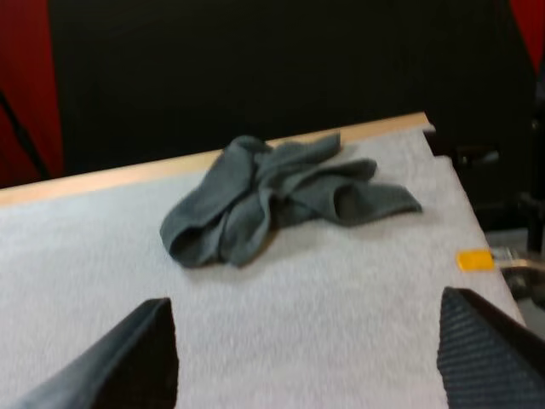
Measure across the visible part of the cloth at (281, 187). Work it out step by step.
True span: about 29.3 cm
Opposite edges: (162, 224), (373, 160)
Span in the image = sqrt((373 - 162)^2 + (224 - 160)^2) = 220 px
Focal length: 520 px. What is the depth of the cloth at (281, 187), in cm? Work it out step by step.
Depth = focal length * true span / span in the image = 520 * 29.3 / 220 = 69.3 cm
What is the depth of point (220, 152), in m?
0.87
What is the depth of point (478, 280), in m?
0.53
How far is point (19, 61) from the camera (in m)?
1.35
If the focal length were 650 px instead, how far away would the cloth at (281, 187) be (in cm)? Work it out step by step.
Depth = focal length * true span / span in the image = 650 * 29.3 / 220 = 86.6 cm
